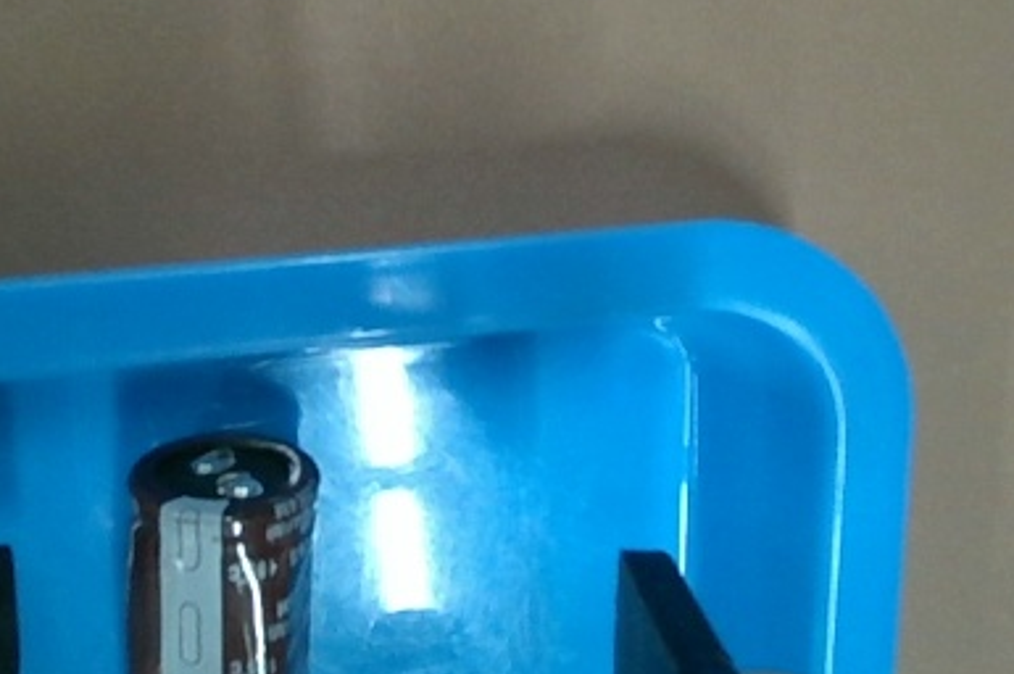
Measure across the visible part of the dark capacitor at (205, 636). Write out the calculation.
Actual size ≈ 2.7 cm
Edge pixels: (129, 635), (308, 639)
Size in pixels = √((308 − 129)² + (639 − 635)²) = 179 px
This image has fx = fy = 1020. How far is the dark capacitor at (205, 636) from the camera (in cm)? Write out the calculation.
Distance = focal length × actual size ÷ size in pixels = 1020 × 2.7 ÷ 179 = 15.4 cm
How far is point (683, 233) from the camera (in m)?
0.148
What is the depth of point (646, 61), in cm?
17.5
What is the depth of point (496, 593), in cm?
19.0
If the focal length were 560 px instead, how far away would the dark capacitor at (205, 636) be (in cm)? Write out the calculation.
Distance = focal length × actual size ÷ size in pixels = 560 × 2.7 ÷ 179 = 8.4 cm
